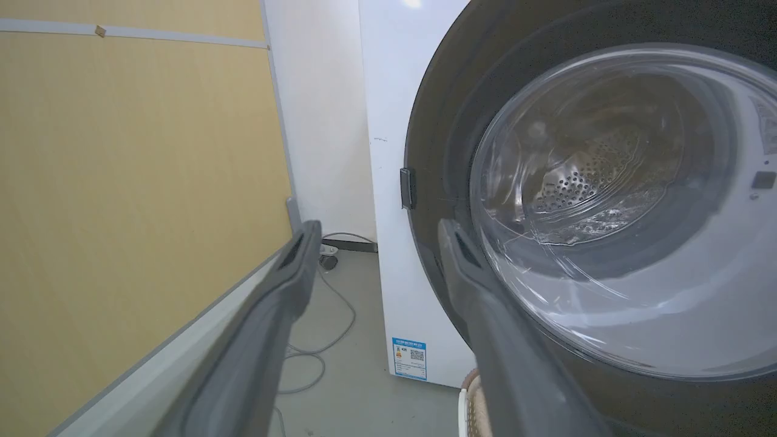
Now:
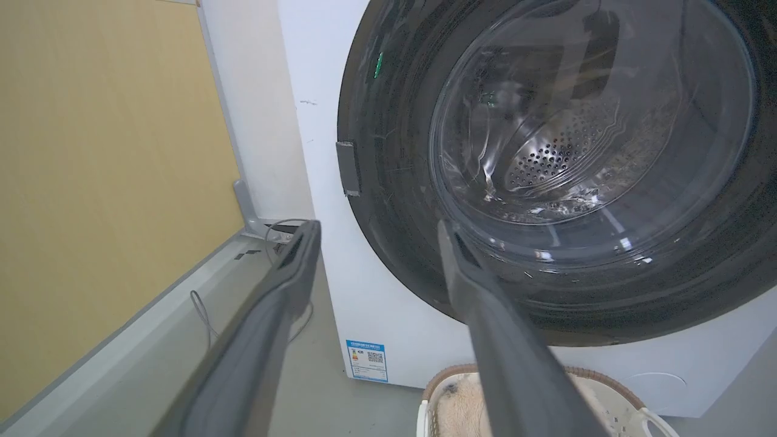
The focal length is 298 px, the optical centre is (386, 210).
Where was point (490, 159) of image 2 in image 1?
[520, 185]
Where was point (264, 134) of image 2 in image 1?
[315, 156]
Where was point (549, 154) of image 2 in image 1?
[577, 181]
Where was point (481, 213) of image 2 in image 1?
[511, 231]
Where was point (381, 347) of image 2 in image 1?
[423, 345]
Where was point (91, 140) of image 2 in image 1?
[182, 160]
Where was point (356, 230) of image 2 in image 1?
[409, 241]
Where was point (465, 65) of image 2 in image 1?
[505, 112]
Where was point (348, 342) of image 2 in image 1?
[394, 340]
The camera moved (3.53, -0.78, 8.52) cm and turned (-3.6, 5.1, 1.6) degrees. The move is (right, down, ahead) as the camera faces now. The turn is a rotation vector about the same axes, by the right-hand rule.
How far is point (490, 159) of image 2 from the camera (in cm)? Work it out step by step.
Match in image 1: (520, 185)
Lens distortion: small
Without the rotation = (520, 185) rotated by (3.6, -5.1, -1.6) degrees = (489, 164)
Disparity in y = 164 - 159 = 5 px, too small to triangulate
Depth ≈ 36.5 cm
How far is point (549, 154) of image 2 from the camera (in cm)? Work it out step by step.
Match in image 1: (577, 181)
Lens distortion: small
Without the rotation = (577, 181) rotated by (3.6, -5.1, -1.6) degrees = (542, 159)
Disparity in x = 542 - 549 = -7 px, too small to triangulate
Depth ≈ 35.4 cm
